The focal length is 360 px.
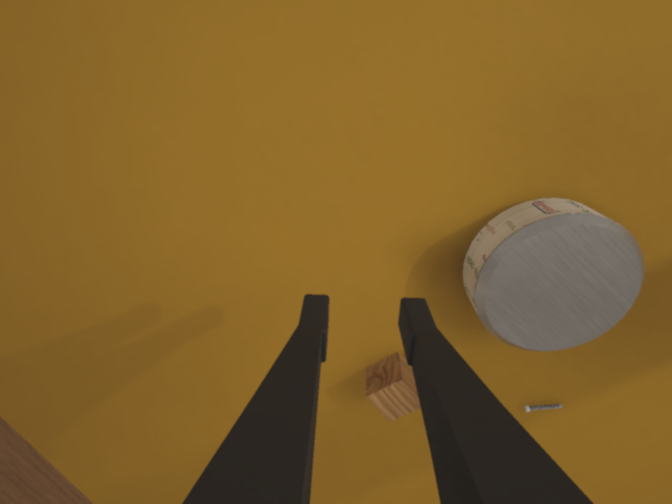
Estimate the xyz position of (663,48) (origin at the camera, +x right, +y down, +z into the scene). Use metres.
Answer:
(0.155, -0.096, 0.171)

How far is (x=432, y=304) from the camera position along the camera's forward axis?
23.9 centimetres

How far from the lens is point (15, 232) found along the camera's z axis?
0.236 metres

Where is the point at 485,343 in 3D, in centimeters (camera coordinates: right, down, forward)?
(10.3, 6.3, 24.9)

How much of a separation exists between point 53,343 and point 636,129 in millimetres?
402

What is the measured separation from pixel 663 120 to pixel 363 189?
156 millimetres

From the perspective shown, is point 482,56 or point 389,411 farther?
point 389,411

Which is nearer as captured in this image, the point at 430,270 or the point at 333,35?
the point at 333,35

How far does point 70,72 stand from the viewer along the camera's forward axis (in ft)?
0.631

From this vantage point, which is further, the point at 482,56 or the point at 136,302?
the point at 136,302

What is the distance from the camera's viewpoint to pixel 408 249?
223 mm

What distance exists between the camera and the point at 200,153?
8.12 inches

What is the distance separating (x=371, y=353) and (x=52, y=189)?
0.757 ft

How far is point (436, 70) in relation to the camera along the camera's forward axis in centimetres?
18.1

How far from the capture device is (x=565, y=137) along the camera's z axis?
19.0 centimetres

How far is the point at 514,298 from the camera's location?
19.3 centimetres

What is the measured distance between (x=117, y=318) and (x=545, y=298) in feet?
0.914

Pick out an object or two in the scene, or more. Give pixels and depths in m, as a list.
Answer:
- can (552, 274): 0.186 m
- bolt (542, 407): 0.266 m
- cube (392, 386): 0.234 m
